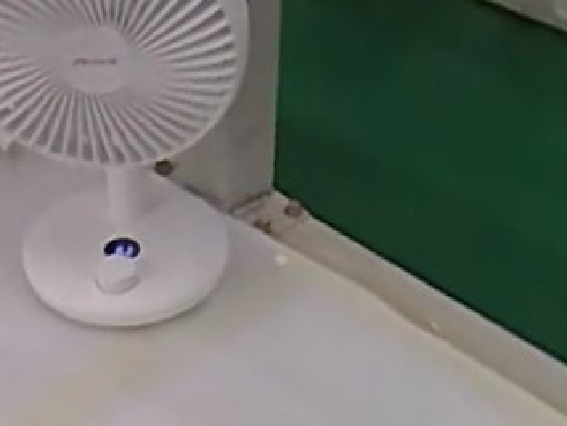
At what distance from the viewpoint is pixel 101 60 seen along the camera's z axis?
1.709ft

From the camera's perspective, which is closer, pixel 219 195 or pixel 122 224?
pixel 122 224

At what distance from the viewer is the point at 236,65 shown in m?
0.517

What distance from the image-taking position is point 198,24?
0.507 metres

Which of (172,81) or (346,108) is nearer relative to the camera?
(172,81)

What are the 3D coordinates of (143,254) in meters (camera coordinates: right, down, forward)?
(-0.074, 0.022, 0.612)

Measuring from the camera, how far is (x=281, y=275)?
2.050 ft

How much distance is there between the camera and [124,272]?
23.49 inches

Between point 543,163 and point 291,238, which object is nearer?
point 291,238

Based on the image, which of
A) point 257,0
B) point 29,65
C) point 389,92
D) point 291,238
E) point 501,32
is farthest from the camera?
point 389,92

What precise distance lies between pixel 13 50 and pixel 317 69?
553mm

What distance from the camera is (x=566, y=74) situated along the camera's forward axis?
0.986 meters

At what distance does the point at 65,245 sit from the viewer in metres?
0.633

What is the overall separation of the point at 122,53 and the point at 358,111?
568 millimetres

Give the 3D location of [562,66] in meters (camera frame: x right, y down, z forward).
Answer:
(0.222, -0.116, 0.978)

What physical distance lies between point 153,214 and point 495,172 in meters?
0.544

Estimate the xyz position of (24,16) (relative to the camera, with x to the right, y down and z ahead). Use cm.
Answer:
(-11.4, -8.7, 51.0)

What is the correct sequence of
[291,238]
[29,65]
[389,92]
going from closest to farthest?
[29,65]
[291,238]
[389,92]

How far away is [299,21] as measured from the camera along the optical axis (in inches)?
40.78

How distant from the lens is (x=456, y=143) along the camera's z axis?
1.096 metres

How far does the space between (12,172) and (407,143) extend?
500 mm

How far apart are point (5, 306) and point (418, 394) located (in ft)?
0.741

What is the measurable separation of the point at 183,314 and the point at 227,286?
1.09 inches
